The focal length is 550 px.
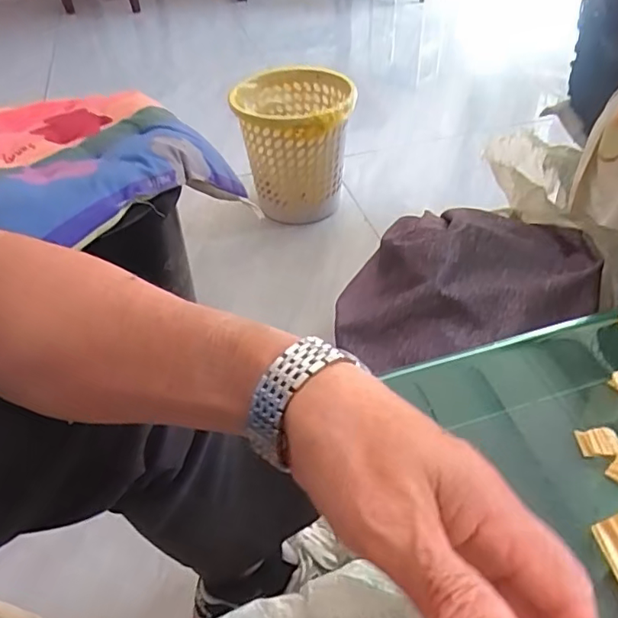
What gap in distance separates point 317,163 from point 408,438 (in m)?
0.98

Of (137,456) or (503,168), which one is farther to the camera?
(503,168)

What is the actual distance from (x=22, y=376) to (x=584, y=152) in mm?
903

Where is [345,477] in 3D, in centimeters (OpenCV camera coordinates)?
(1.3, 5.9, 19.4)

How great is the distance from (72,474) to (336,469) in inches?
9.26

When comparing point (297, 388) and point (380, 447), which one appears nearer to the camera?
point (380, 447)

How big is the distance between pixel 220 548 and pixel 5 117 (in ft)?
2.16

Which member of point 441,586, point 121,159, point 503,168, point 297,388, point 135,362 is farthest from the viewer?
point 503,168

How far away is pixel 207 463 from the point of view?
1.320ft

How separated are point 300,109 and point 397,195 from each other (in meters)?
0.45

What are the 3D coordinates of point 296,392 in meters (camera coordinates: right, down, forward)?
(-0.005, 0.033, 0.221)

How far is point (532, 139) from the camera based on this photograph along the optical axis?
973 millimetres

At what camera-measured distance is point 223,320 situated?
0.26m

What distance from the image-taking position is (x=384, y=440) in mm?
200

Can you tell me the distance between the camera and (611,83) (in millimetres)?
930

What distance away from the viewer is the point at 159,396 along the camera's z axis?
0.27m

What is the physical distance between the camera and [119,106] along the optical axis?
771 millimetres

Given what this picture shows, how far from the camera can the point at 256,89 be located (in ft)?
3.97

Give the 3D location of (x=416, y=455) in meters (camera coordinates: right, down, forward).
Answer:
(0.038, 0.052, 0.196)

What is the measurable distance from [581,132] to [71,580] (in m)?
1.13

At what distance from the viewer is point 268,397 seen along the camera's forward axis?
0.736ft

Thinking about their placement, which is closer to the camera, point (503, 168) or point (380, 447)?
point (380, 447)

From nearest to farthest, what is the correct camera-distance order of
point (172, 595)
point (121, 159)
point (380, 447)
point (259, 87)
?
point (380, 447) < point (121, 159) < point (172, 595) < point (259, 87)
